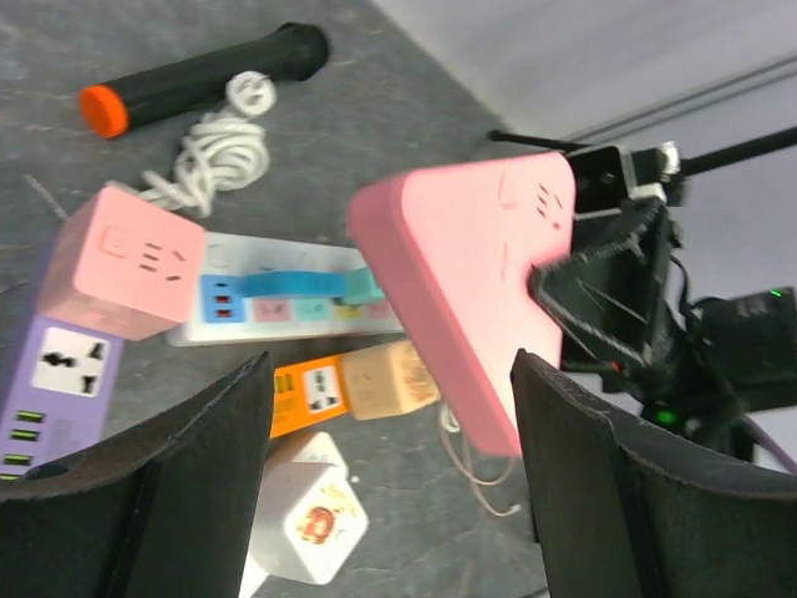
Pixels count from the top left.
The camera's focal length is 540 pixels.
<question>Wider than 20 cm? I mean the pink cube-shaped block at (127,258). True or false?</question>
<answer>False</answer>
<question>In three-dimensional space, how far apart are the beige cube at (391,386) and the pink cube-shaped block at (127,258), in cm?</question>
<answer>~22 cm</answer>
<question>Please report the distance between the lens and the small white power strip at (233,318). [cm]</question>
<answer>It's 38 cm away.</answer>
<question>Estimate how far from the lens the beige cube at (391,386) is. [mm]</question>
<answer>Maybe 423 mm.</answer>
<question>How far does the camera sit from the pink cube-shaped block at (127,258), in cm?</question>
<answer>27 cm, roughly.</answer>
